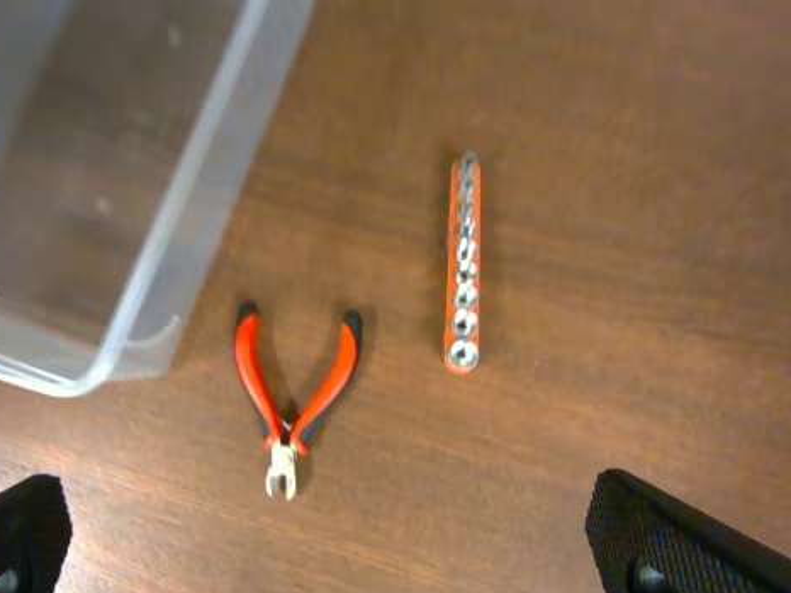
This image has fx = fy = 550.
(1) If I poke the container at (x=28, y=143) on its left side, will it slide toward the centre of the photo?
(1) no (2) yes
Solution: (2)
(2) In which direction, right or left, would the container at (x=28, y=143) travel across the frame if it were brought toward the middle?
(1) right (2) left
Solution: (1)
